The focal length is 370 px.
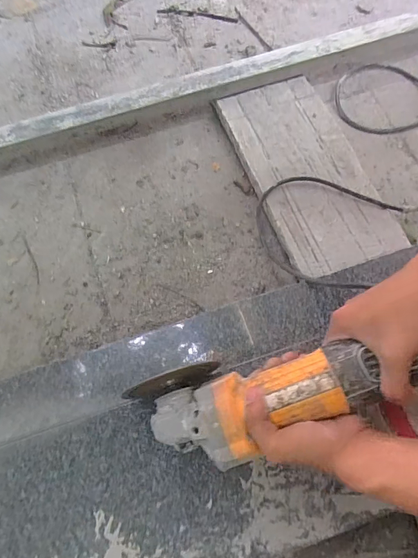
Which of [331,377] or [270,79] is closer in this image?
[331,377]

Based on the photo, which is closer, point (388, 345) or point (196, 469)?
point (388, 345)

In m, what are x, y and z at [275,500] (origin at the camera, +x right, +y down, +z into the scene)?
(0.064, 0.216, 0.371)

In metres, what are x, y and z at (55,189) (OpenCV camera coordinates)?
(-0.237, -0.138, 0.556)

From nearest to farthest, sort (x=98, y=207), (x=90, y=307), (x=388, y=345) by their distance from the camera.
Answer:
(x=388, y=345), (x=90, y=307), (x=98, y=207)

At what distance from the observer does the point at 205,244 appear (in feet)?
1.71

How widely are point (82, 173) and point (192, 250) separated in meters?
0.22

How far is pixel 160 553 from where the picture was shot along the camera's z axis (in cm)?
35.5

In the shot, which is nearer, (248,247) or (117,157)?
(248,247)

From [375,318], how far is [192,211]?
31.0cm

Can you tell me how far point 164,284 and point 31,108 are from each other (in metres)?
0.41

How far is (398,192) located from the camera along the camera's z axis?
1.780 feet

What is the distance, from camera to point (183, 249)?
0.52 m

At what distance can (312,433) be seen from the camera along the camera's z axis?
12.17 inches

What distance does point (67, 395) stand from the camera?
1.334ft

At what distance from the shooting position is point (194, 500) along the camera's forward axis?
14.65 inches

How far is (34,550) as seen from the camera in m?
0.36

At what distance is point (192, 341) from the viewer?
42.6 cm

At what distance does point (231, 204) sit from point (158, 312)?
0.19m

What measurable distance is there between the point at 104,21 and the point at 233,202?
1.519 ft

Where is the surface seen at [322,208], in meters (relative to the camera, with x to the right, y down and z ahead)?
(0.153, -0.096, 0.497)

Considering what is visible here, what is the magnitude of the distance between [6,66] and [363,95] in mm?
632

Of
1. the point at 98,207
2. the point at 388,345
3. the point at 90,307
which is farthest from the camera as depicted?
the point at 98,207
